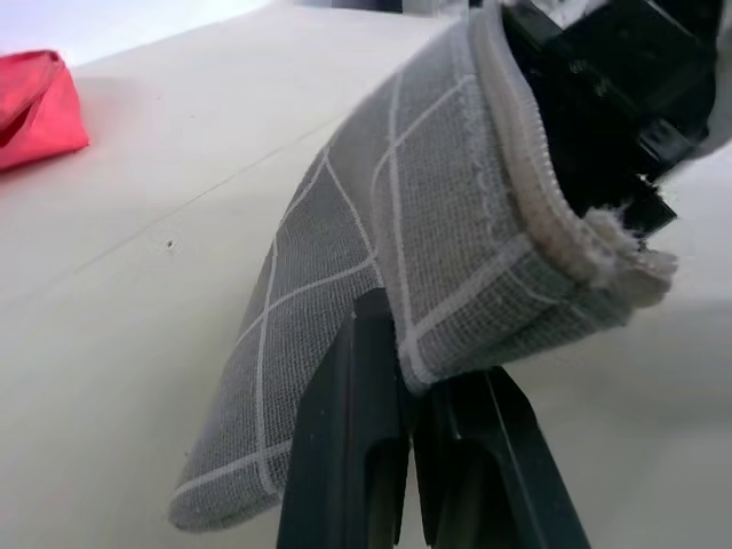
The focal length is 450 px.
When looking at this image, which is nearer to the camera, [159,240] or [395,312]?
[395,312]

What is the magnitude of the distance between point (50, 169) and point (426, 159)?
15.41 inches

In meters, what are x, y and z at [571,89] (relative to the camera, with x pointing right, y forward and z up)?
(0.054, 0.117, 0.049)

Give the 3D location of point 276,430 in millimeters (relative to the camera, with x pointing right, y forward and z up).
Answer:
(-17, 86, -29)

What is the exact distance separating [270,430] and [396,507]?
34mm

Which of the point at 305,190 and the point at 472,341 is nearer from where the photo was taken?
the point at 472,341

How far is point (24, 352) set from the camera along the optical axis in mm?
205

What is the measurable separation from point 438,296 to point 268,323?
69mm

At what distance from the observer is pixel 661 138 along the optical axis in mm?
116

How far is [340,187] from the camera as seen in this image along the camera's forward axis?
135 millimetres

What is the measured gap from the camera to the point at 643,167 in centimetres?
12.1

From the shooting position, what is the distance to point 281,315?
11.8 cm

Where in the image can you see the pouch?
(378, 276)

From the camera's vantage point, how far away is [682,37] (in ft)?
0.361

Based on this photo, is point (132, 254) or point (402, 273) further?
point (132, 254)

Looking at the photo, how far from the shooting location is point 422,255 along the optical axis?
68 millimetres

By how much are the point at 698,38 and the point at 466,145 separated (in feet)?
0.286

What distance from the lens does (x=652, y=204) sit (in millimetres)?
132
